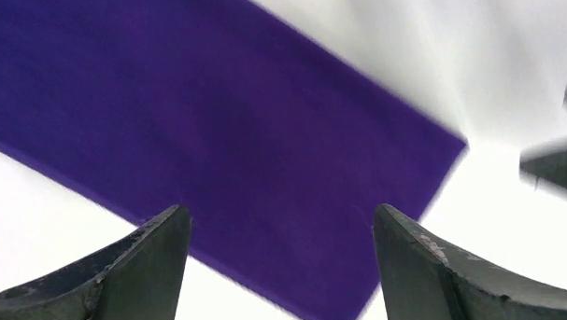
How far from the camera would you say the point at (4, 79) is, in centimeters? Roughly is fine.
23 cm.

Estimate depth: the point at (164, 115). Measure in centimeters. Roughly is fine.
The depth is 24 cm.

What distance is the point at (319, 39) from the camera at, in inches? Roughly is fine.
The depth is 10 in.

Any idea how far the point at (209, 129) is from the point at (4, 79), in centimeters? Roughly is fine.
That's roughly 12 cm.

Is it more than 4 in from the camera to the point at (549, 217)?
Yes.

